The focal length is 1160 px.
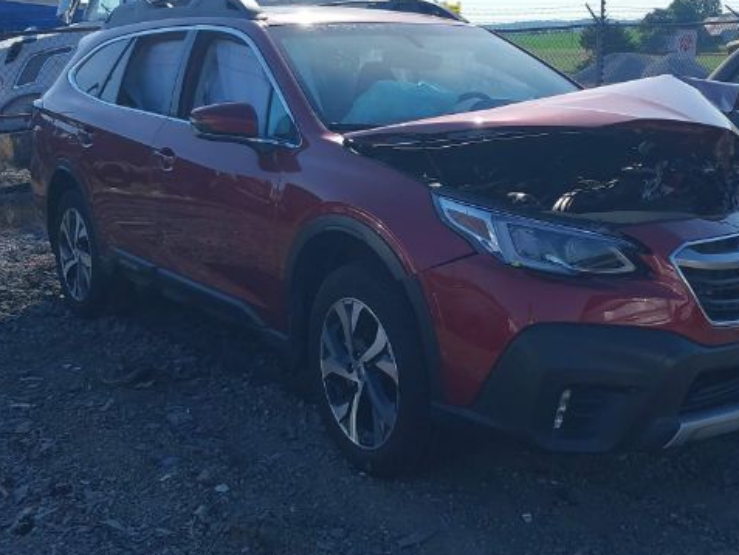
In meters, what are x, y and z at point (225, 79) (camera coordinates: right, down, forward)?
(-0.71, -0.98, 5.76)

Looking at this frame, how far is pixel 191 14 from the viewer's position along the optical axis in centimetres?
626

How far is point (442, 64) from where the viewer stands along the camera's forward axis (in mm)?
5663

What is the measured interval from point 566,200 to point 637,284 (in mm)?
501

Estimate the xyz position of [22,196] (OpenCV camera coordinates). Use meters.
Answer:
(-3.75, -0.89, 12.86)

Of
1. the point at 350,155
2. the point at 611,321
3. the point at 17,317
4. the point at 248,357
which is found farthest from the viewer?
the point at 17,317

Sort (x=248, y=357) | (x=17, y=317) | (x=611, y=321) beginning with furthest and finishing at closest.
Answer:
1. (x=17, y=317)
2. (x=248, y=357)
3. (x=611, y=321)

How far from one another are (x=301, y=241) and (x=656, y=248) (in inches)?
60.2

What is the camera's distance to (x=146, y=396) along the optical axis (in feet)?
19.3

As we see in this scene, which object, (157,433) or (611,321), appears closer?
(611,321)

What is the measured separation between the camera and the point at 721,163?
15.0 feet

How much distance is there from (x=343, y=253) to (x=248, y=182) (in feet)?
2.30

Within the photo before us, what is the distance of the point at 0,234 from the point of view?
10401 millimetres

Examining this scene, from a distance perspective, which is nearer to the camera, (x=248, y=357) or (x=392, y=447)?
(x=392, y=447)

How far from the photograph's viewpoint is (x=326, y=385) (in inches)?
190

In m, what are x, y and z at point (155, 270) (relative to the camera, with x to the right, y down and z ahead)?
(-1.12, -0.04, 6.24)

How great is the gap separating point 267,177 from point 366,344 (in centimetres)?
99

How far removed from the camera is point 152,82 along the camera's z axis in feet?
21.1

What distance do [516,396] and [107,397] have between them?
2655 mm

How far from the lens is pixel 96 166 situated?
678cm

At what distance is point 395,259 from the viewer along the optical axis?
4341mm

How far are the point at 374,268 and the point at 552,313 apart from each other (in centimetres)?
87

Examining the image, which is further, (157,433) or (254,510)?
(157,433)
